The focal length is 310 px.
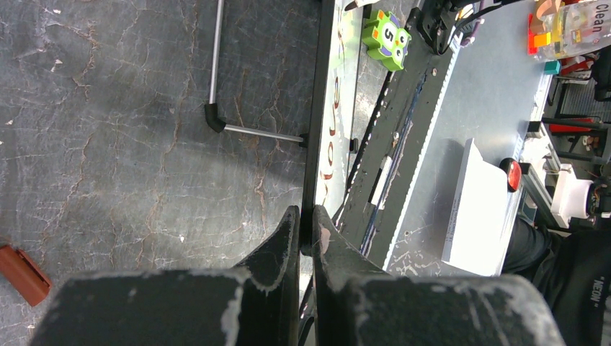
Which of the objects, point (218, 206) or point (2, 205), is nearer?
point (2, 205)

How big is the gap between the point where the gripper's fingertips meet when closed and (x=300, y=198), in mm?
190

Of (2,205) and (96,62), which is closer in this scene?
(2,205)

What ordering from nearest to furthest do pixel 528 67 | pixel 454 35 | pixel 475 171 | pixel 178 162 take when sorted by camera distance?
1. pixel 178 162
2. pixel 454 35
3. pixel 475 171
4. pixel 528 67

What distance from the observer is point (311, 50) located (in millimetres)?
328

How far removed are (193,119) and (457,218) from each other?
1.440 ft

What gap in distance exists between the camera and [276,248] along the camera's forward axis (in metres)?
0.093

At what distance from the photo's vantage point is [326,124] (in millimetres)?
151

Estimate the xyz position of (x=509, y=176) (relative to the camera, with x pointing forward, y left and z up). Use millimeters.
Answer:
(645, -416, -4)

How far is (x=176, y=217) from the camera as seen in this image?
0.258 metres

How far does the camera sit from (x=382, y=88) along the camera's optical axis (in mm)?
410

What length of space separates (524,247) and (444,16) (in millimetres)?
770

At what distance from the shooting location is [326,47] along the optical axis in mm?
133

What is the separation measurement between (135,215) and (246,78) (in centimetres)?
14.9

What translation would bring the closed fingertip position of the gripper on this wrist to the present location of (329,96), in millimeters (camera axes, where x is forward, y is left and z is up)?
(0, -11, 56)

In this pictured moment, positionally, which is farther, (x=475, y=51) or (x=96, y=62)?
(x=475, y=51)

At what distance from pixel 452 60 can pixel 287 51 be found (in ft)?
1.080

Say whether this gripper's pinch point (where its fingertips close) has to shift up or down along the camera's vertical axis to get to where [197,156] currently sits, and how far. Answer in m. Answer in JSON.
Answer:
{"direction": "up", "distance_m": 0.034}

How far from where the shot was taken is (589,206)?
0.867 meters

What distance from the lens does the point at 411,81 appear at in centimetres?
44.4

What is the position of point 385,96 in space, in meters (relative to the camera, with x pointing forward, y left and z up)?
(0.412, -0.100, 0.102)

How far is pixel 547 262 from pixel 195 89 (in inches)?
44.44

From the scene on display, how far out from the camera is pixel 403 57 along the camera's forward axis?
1.310 ft

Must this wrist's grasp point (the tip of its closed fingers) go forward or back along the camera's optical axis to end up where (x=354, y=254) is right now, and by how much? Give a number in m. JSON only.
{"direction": "back", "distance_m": 0.062}

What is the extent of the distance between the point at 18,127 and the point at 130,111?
6.3 cm

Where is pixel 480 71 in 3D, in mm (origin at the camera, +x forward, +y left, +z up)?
(574, -317, 191)

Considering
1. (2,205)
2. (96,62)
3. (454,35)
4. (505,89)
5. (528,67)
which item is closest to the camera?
(2,205)
